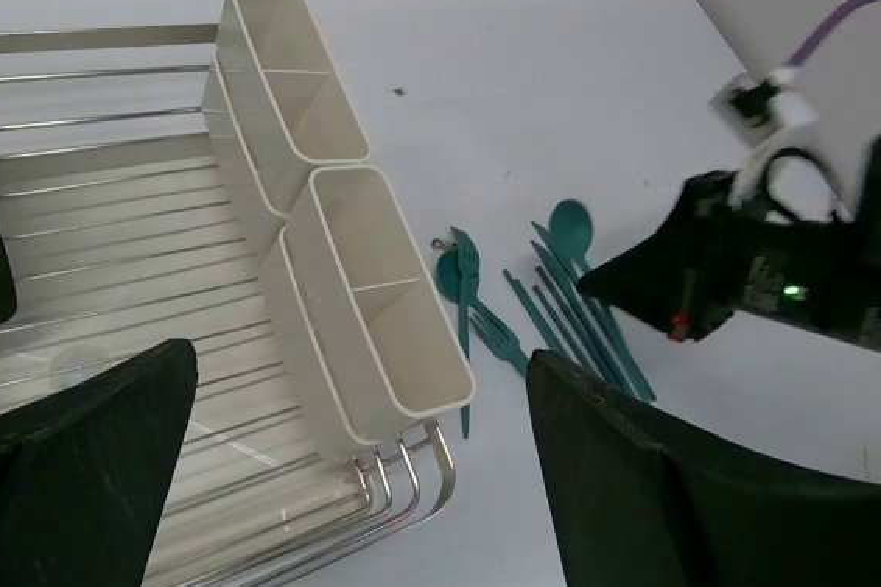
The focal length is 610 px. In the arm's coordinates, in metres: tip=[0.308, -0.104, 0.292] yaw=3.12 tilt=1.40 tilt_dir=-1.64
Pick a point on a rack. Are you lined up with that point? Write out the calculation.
Rack: pixel (131, 259)
Spot straight below the gripper: (239, 516)
Gap right in the image: about -0.093 m
Gap up in the image: about 0.158 m
Image right, in the arm's axes = (cos(yaw), sin(yaw)) = (cos(3.12), sin(3.12)) = (-1.000, 0.022)
Image up, in the arm's axes = (-sin(yaw), cos(yaw)) = (-0.022, -1.000)
Move = gap right * image right + gap up * image up = -0.093 * (-1.000, 0.022) + 0.158 * (-0.022, -1.000) = (0.090, -0.160) m
Goal = tip + move = (0.308, -0.104) + (0.090, -0.160) = (0.398, -0.264) m
Length of the move = sqrt(0.090^2 + (-0.160)^2) = 0.184 m
Lined up (within 0.02 m)? 0.184 >= 0.02, so no
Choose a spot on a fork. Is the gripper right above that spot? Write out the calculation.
Fork: pixel (505, 346)
Spot straight below the gripper: (239, 516)
Gap right in the image: about 0.195 m
Gap up in the image: about 0.143 m
Image right, in the arm's axes = (cos(yaw), sin(yaw)) = (cos(3.12), sin(3.12)) = (-1.000, 0.022)
Image up, in the arm's axes = (-sin(yaw), cos(yaw)) = (-0.022, -1.000)
Move = gap right * image right + gap up * image up = 0.195 * (-1.000, 0.022) + 0.143 * (-0.022, -1.000) = (-0.198, -0.139) m
Goal = tip + move = (0.308, -0.104) + (-0.198, -0.139) = (0.110, -0.243) m
Length of the move = sqrt((-0.198)^2 + (-0.139)^2) = 0.242 m
Lined up (within 0.02 m)? 0.242 >= 0.02, so no
